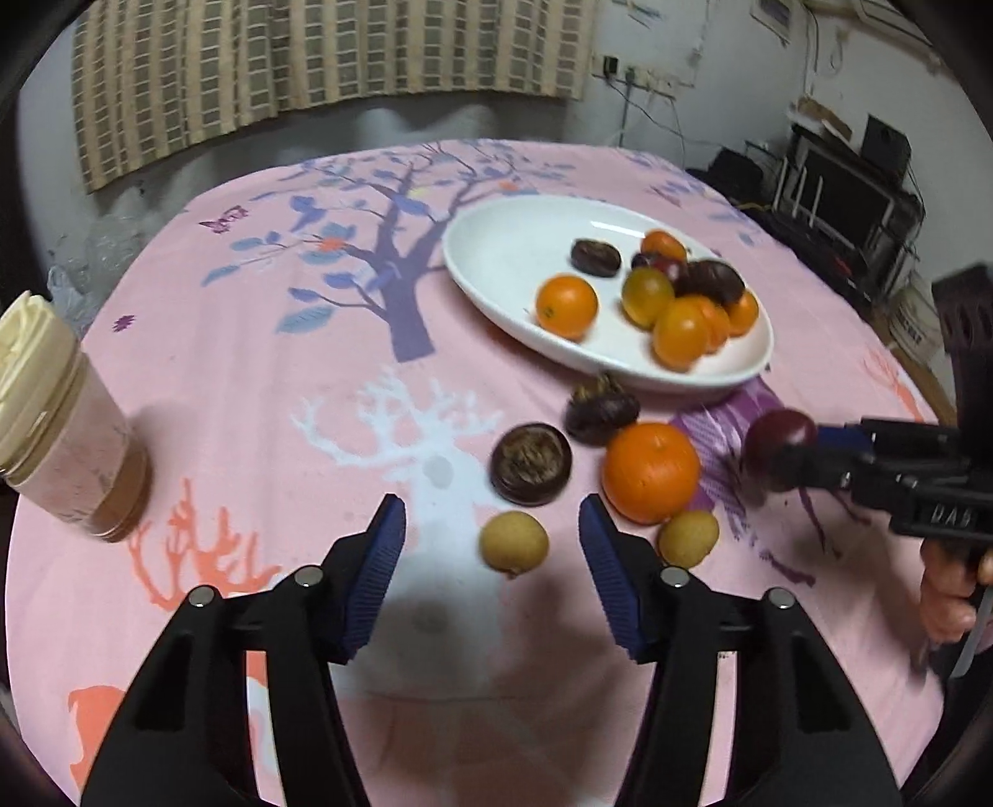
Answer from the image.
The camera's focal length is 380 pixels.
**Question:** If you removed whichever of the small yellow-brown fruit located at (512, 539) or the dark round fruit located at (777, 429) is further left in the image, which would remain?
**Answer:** The dark round fruit

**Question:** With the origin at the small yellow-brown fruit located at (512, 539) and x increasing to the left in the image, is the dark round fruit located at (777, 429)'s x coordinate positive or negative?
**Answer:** Negative

